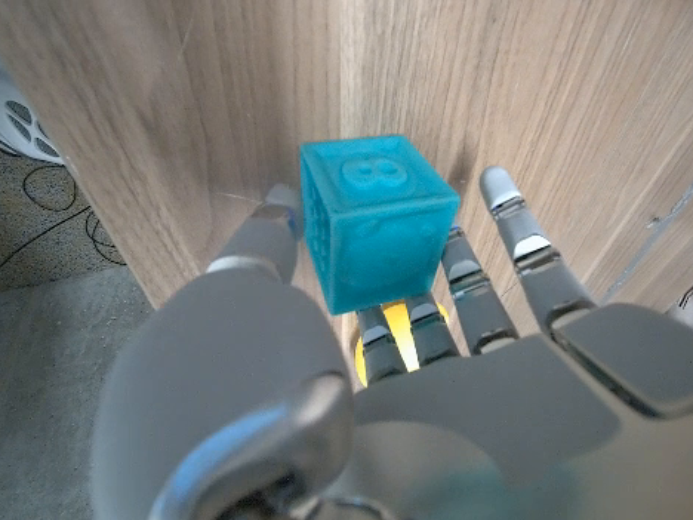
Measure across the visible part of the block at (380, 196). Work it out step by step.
Real size ≈ 7.1 cm
Endpoints: (375, 138), (389, 301)
Apparent size = √((389 - 375)² + (301 - 138)²) = 164 px
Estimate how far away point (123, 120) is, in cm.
12.2
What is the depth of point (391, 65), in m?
0.144
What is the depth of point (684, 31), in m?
0.193
